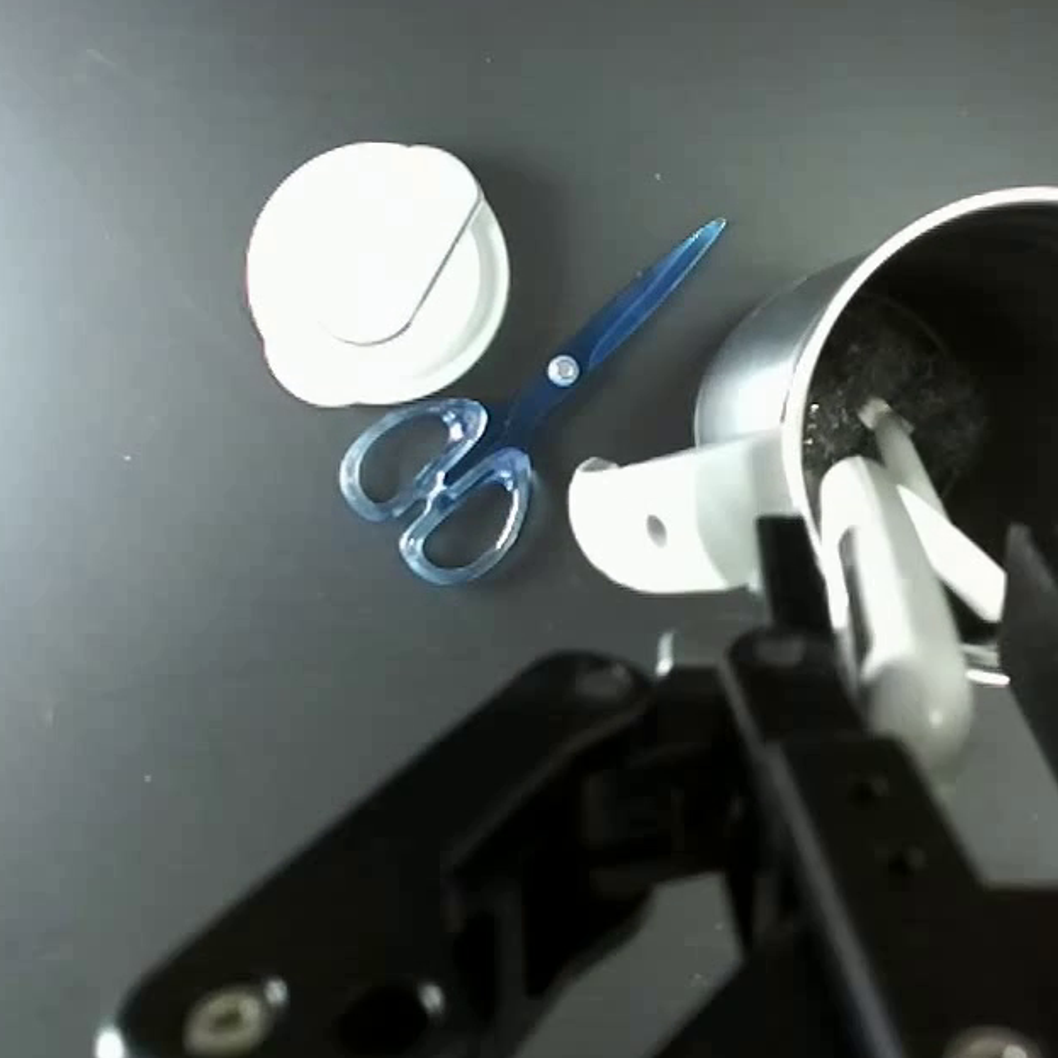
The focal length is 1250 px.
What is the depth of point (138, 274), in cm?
43.4
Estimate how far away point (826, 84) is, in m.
0.439
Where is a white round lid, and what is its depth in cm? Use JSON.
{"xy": [379, 267], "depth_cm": 42.0}
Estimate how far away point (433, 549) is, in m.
0.442
